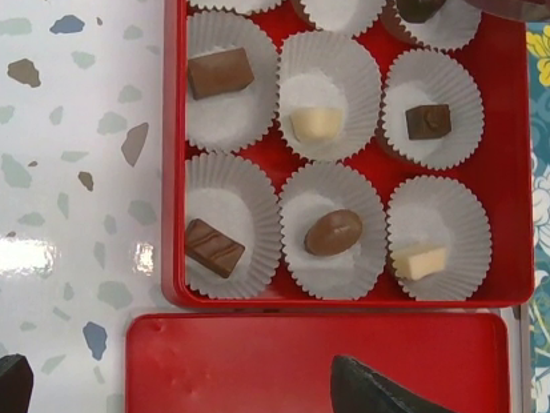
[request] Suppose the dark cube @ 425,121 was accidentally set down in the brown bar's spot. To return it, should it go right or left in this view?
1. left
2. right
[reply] 2
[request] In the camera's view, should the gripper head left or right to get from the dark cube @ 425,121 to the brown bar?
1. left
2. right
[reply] 1
